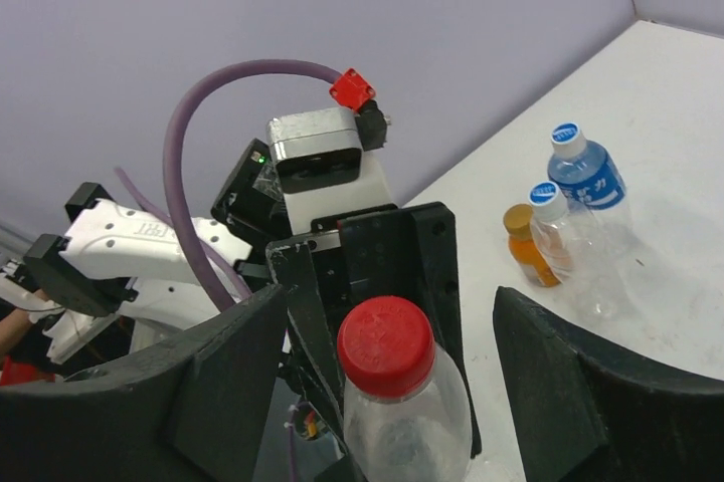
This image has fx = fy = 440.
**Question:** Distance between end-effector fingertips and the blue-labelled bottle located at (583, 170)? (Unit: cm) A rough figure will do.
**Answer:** 37 centimetres

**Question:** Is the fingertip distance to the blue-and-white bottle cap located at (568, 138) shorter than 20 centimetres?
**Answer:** no

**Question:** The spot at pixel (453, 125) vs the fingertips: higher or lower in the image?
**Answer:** higher

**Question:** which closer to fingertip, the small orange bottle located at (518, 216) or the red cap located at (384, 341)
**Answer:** the red cap

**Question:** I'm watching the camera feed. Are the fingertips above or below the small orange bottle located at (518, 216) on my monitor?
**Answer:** below

